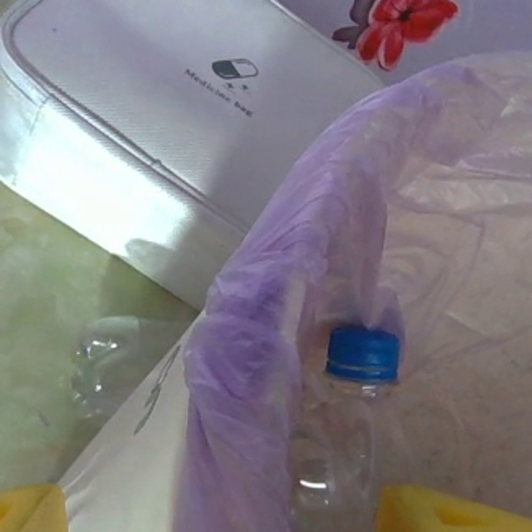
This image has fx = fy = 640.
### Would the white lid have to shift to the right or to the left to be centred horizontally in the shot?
right

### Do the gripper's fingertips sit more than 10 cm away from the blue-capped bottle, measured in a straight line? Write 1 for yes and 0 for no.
1

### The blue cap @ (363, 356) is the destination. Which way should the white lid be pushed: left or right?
right

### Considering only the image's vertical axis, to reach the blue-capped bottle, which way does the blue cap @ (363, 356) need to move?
down

